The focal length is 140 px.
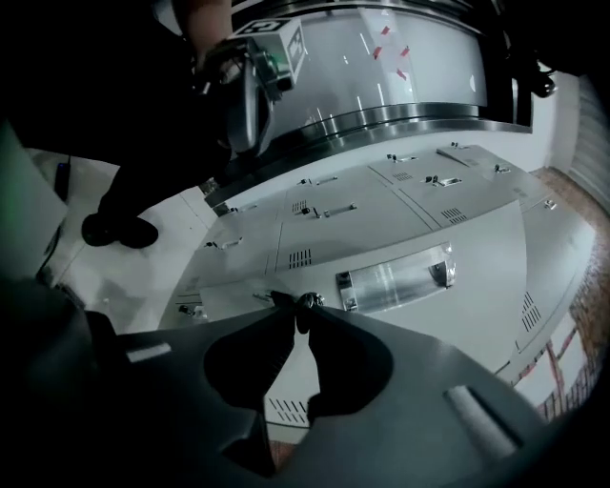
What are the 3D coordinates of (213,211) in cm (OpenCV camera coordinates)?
(-60.6, -20.1, 84.1)

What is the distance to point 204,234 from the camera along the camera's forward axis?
2.399 feet

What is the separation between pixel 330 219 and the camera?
46.7cm

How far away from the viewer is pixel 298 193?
69.1cm

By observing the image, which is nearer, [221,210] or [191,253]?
[191,253]

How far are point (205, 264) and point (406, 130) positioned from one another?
3.989 ft

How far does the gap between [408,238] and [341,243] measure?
0.565ft

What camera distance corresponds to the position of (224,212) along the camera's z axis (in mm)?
843

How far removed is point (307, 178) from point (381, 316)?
72.3 cm

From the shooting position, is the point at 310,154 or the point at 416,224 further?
the point at 310,154

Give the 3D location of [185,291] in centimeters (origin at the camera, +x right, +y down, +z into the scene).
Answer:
(-46.6, 19.2, 44.8)

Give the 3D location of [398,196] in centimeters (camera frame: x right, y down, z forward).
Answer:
(32.0, -15.4, 43.1)

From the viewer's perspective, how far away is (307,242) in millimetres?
427

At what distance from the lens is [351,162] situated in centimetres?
70.3

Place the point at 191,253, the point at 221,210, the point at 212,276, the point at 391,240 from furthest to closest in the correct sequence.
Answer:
the point at 221,210, the point at 191,253, the point at 212,276, the point at 391,240

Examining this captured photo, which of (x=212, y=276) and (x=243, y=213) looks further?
(x=243, y=213)

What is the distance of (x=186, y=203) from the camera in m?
0.652

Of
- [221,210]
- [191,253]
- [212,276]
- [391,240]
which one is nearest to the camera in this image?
[391,240]

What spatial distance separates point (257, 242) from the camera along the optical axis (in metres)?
0.511

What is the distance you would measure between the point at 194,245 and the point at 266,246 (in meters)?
0.483

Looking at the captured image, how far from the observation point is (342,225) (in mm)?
429

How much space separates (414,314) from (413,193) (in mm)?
399

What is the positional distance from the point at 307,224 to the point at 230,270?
307 mm
